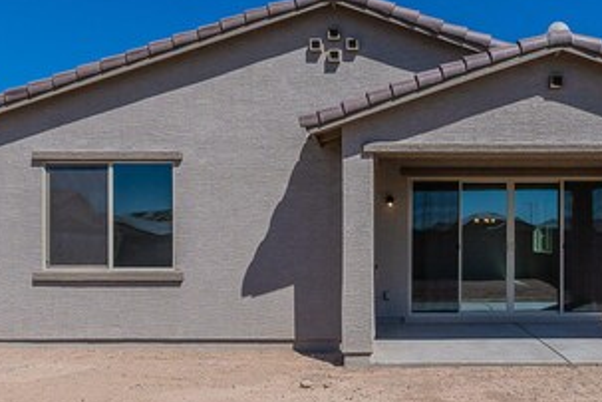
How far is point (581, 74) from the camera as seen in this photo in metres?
7.29

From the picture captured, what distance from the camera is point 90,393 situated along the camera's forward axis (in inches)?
272

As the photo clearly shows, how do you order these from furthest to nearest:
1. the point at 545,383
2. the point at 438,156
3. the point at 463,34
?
1. the point at 463,34
2. the point at 438,156
3. the point at 545,383

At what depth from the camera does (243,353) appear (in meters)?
8.83

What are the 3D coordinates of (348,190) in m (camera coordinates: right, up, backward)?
(0.65, 0.14, -7.68)

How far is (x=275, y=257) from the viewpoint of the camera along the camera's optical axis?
9.01 meters

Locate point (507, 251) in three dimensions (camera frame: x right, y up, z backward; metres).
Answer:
(3.79, -0.92, -10.34)

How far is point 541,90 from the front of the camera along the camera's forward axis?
7354 millimetres

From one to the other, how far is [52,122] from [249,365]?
4742mm

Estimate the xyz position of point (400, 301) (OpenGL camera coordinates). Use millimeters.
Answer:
(1827, -1824, -10505)

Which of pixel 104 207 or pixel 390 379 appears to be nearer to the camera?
pixel 390 379

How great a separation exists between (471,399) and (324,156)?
14.2 feet

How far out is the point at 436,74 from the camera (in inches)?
290

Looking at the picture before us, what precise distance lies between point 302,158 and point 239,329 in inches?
108

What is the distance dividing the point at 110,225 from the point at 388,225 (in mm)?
4549

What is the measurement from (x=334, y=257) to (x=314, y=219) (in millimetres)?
644

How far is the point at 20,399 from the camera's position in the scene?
6.77 metres

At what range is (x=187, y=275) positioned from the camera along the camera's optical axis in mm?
9116

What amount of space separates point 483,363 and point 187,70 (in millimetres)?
6066

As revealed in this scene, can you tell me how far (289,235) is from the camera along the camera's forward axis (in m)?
8.99

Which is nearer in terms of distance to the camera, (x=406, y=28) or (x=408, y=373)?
(x=408, y=373)

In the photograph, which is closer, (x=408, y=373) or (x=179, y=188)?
(x=408, y=373)

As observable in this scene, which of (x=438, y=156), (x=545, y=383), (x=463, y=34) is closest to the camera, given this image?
(x=545, y=383)
